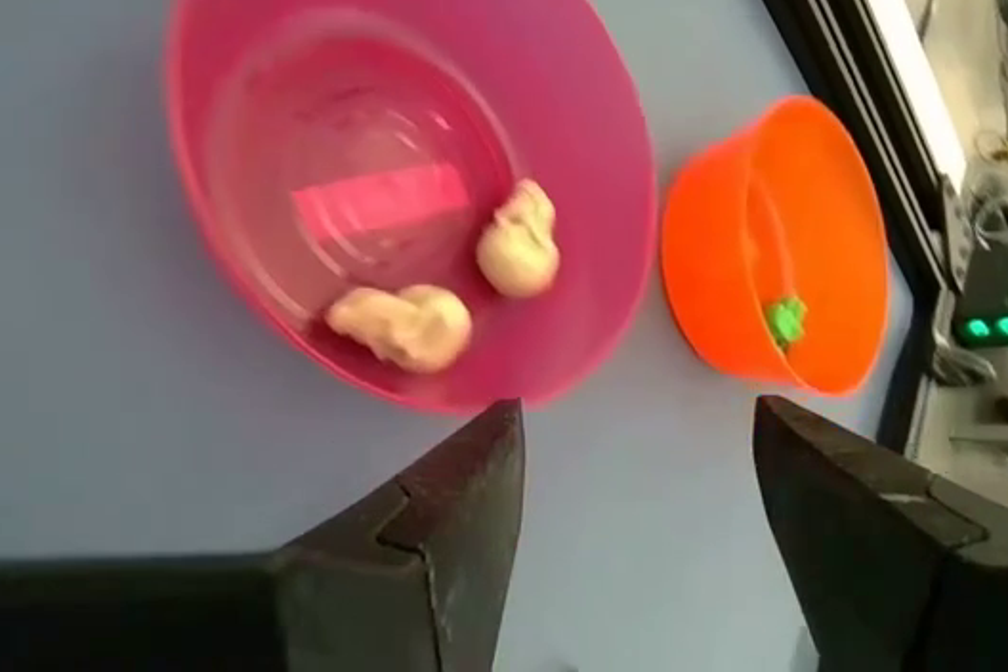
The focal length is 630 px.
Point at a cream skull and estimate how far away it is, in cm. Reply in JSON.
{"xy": [411, 325], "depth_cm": 15.1}
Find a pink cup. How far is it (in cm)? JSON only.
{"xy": [373, 102], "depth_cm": 16.7}
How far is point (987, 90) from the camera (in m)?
3.626
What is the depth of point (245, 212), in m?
0.144
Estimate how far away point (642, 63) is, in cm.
25.0
